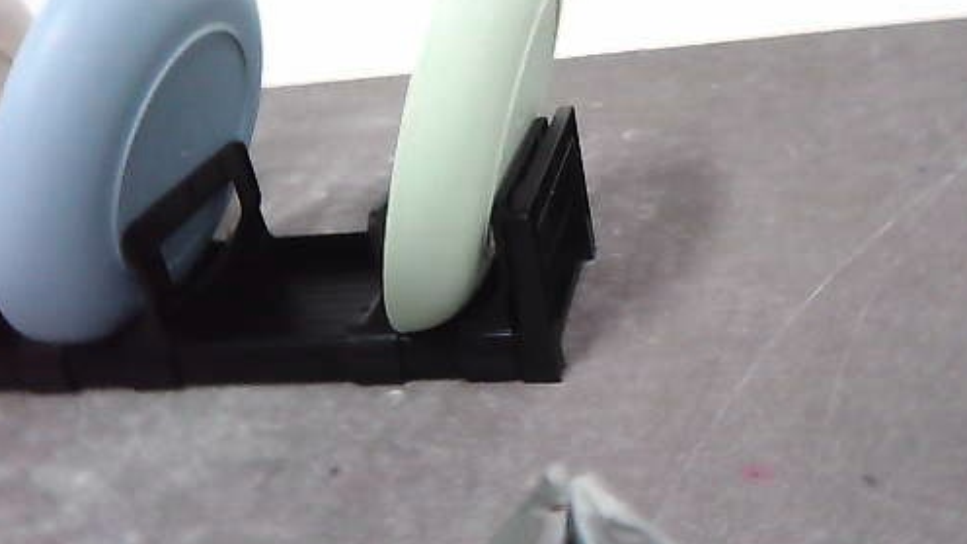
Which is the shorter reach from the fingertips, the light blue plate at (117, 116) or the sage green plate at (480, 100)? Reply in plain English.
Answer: the sage green plate
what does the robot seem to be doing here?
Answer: it looks like it's working with plates in a dish rack, either loading or unloading them.
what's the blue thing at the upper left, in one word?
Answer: plate
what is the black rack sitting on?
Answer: it's sitting on a grayish, scuffed flat surface.
